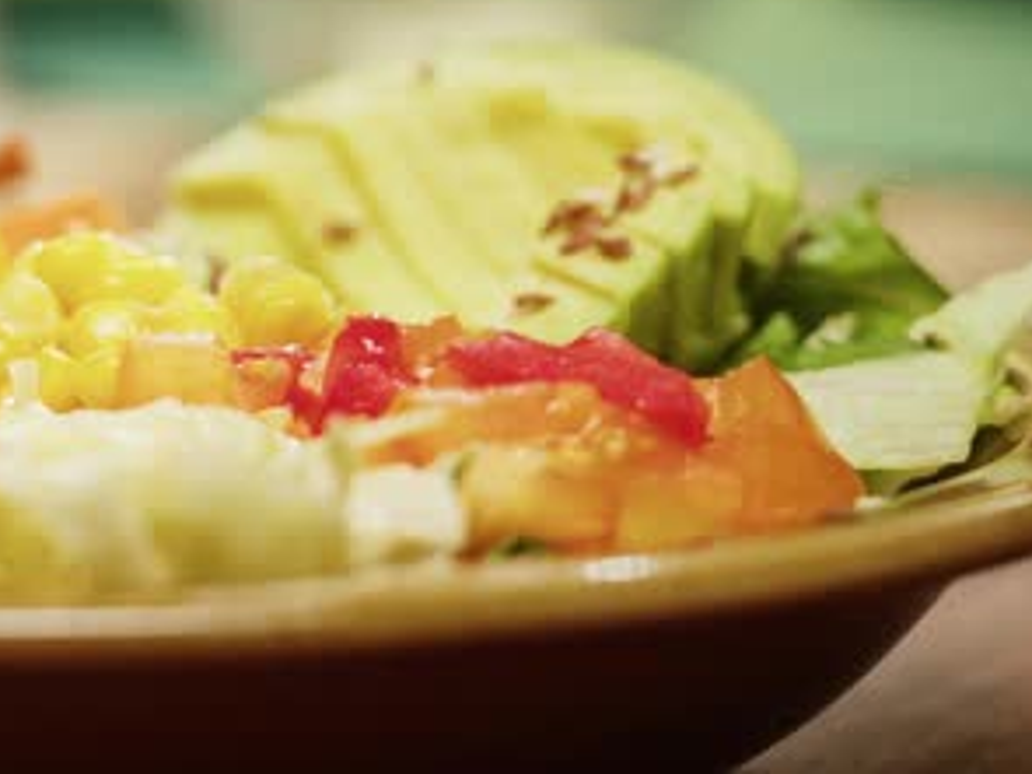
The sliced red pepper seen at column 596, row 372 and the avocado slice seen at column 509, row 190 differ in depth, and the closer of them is the sliced red pepper.
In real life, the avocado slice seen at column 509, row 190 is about 7.9 cm long.
